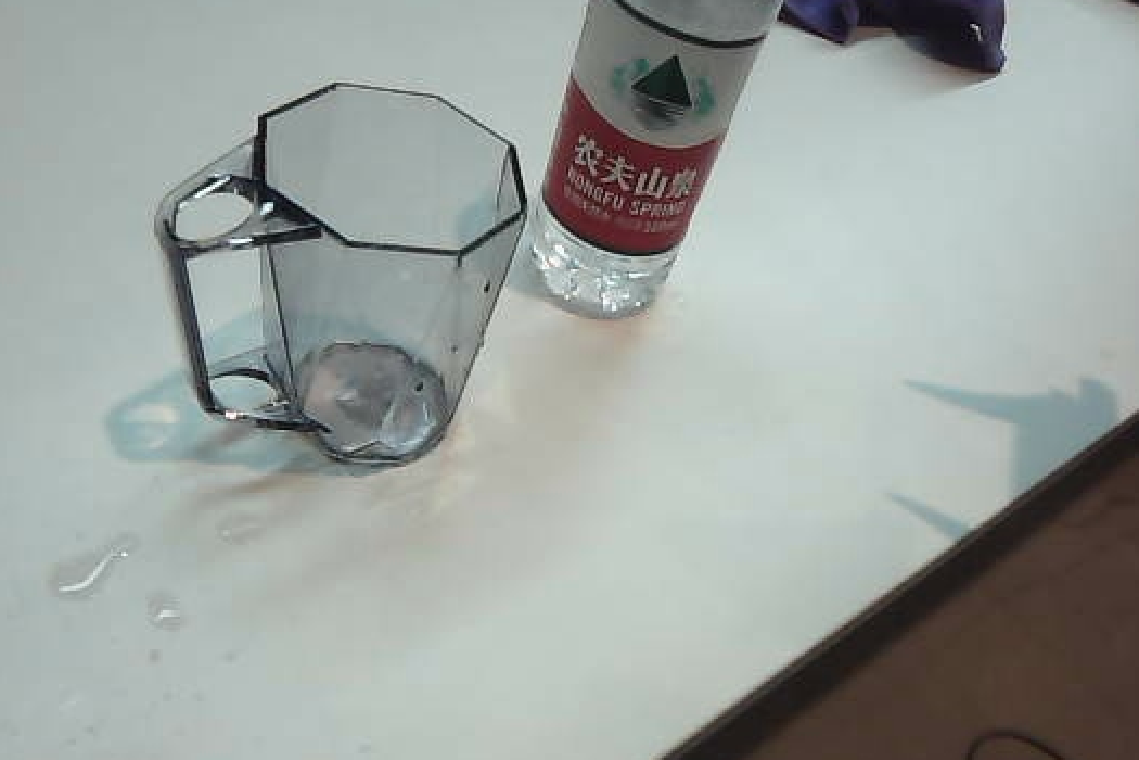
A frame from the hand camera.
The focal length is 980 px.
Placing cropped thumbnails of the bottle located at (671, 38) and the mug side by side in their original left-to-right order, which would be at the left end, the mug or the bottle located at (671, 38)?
the mug

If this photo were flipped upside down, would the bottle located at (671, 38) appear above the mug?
no

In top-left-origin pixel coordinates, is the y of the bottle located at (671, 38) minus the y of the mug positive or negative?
negative

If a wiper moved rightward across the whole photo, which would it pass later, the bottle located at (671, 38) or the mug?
the bottle

